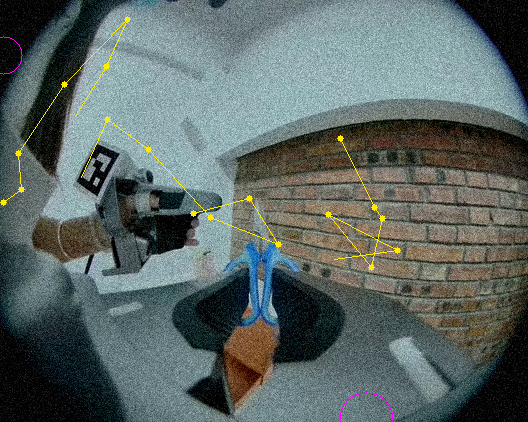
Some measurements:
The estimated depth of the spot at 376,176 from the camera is 31.2 centimetres.
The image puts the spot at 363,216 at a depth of 33.7 centimetres.
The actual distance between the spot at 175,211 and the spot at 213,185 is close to 62.8 centimetres.
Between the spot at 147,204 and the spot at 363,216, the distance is 51.3 centimetres.
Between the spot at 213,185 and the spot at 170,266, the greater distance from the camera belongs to the spot at 213,185.
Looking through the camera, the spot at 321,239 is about 42.1 centimetres away.
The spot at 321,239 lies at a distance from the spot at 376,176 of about 28.9 centimetres.
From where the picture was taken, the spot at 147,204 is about 11.2 centimetres away.
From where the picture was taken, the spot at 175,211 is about 12.8 centimetres away.
